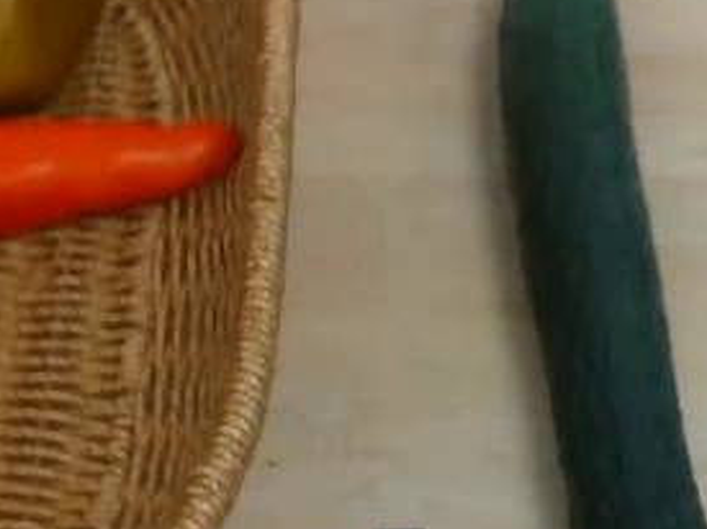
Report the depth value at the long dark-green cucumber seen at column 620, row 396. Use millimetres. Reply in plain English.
I'd estimate 396 millimetres.
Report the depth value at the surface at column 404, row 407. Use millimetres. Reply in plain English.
I'd estimate 436 millimetres.
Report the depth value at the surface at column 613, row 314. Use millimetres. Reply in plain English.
I'd estimate 409 millimetres.
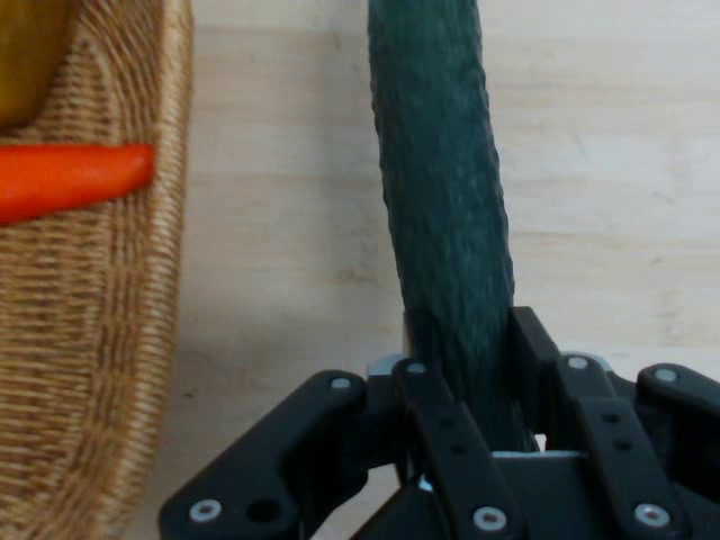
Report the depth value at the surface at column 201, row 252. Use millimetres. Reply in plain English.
I'd estimate 294 millimetres.
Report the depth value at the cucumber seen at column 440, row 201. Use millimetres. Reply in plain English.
I'd estimate 193 millimetres.
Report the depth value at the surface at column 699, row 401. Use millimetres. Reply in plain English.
I'd estimate 137 millimetres.
